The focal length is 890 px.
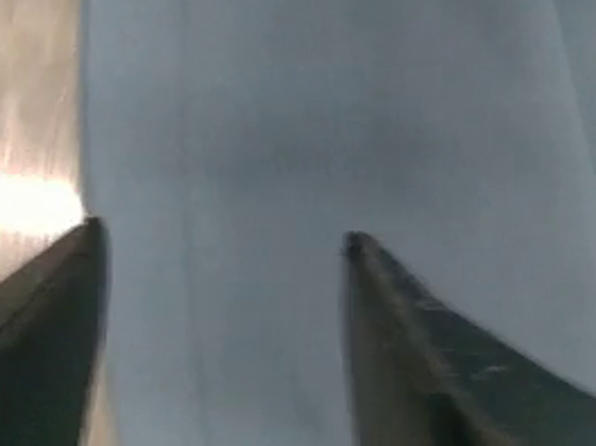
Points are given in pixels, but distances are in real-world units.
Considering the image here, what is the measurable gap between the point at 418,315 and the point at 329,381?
5.84 inches

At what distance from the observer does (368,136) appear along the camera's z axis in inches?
9.01

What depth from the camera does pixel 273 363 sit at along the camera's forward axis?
0.25 meters

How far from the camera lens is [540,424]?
0.07 metres

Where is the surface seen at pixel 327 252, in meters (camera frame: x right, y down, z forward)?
(0.008, 0.007, 0.238)

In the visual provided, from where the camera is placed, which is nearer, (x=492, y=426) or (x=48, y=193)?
(x=492, y=426)

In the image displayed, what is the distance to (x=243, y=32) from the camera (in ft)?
0.71

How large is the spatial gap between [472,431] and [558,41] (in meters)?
0.18

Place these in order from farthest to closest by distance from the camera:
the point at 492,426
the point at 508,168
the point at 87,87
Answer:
the point at 508,168, the point at 87,87, the point at 492,426

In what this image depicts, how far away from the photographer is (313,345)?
0.25 meters

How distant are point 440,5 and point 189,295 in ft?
0.33

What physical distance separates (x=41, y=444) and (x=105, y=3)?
128 millimetres

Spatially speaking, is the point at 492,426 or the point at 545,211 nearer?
the point at 492,426

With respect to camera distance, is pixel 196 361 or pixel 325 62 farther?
pixel 196 361

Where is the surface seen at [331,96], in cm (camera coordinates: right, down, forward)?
(0.8, -3.2, 22.4)

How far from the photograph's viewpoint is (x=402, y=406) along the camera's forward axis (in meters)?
0.09

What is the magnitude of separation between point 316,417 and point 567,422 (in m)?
0.18

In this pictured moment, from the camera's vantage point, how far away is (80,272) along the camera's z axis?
12.9 cm

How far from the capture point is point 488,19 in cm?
22.3

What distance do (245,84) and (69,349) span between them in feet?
0.36

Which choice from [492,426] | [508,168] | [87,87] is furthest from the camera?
[508,168]

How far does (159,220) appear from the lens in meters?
0.23

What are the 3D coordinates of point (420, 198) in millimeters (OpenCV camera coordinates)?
(32, -7, 236)
